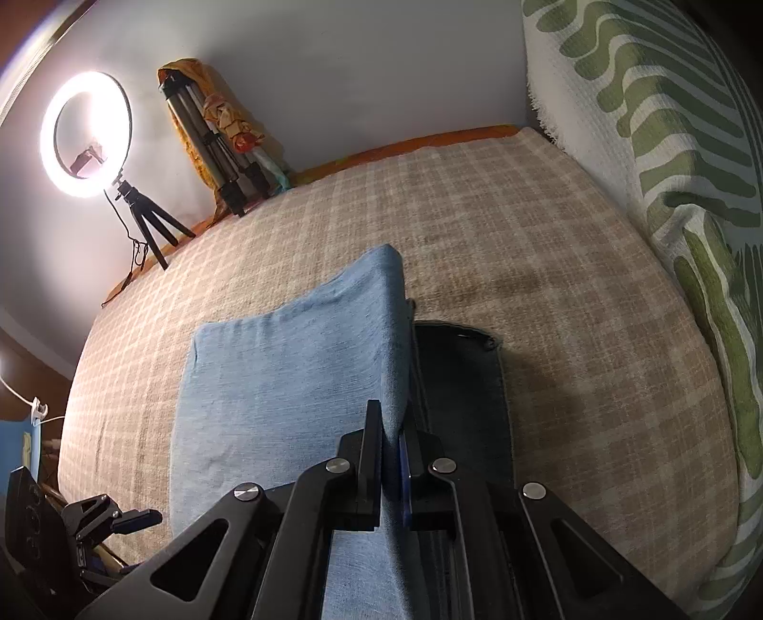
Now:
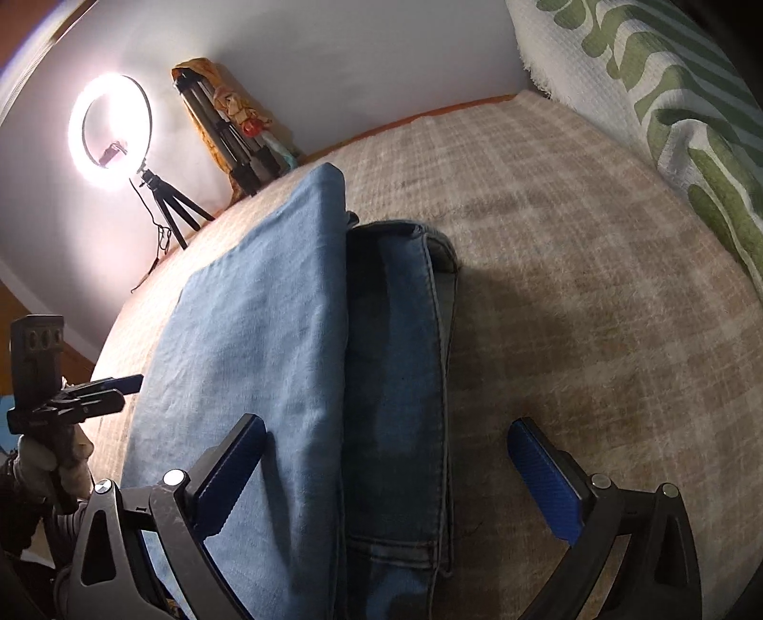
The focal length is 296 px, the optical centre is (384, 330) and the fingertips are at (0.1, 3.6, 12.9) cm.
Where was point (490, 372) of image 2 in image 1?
[530, 445]
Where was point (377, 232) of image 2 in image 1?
[444, 331]
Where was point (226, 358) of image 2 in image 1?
[302, 448]
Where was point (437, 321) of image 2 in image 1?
[509, 425]
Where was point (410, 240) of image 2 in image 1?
[485, 351]
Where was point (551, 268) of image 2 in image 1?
[569, 353]
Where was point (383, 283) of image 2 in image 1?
[451, 379]
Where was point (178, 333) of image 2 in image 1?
[209, 400]
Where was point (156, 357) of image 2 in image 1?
[184, 423]
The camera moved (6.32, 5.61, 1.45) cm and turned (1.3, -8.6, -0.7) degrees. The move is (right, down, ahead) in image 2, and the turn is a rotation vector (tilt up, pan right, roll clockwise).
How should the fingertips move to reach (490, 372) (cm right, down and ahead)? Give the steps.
Same point in image 1: (530, 445)
Lens distortion: too large to triangulate
Estimated depth ≈ 12.6 cm
Right of the camera ≈ 4.8 cm
Down from the camera ≈ 1.9 cm
From the fingertips = (right, down, depth) - fingertips = (4.8, 1.9, 12.6) - (0.1, 3.6, 12.9) = (4.7, -1.7, -0.3) cm
Is that point where the fingertips would close? maybe
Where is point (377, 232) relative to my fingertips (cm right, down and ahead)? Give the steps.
Same point in image 1: (444, 331)
Lens distortion: small
Corrected for the turn = (444, 331) rotated by (-1.3, 8.6, 0.7) degrees = (492, 339)
Shift in x = 492 - 377 = 115 px
Pixels from centre = 492 - 384 = 108 px
Depth = (focal length · move right - pixels from centre · move ahead) / shift = (296 · 6.32 - 108 · 1.45) / 115 = (1870.72 - 156.6) / 115 = 1714.12 / 115 = 14.9 cm
Right of the camera ≈ -0.4 cm
Down from the camera ≈ -5.1 cm
From the fingertips = (right, down, depth) - fingertips = (-0.4, -5.1, 14.9) - (0.1, 3.6, 12.9) = (-0.5, -8.7, 2.0) cm
Is that point where the fingertips would close? no
